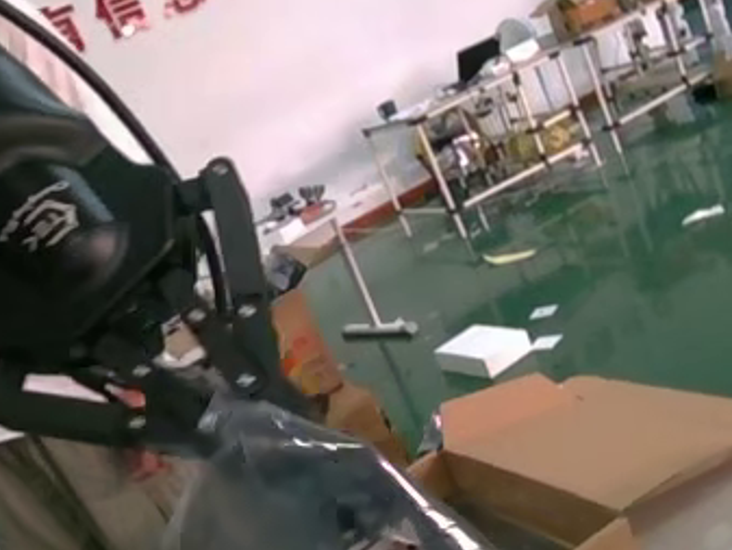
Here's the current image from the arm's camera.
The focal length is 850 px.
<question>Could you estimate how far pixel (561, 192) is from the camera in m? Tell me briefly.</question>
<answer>About 4.38 m.</answer>
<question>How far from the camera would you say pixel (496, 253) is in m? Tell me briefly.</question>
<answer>Depth: 3.84 m.</answer>
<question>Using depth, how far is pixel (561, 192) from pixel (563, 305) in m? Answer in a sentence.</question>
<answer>I get 1.51 m.</answer>
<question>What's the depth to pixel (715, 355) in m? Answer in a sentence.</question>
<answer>The depth is 2.25 m.</answer>
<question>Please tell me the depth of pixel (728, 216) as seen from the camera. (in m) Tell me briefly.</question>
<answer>3.13 m from the camera.</answer>
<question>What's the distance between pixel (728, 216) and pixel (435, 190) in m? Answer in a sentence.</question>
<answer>The distance is about 2.50 m.</answer>
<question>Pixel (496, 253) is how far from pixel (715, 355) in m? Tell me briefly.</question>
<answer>Around 1.66 m.</answer>
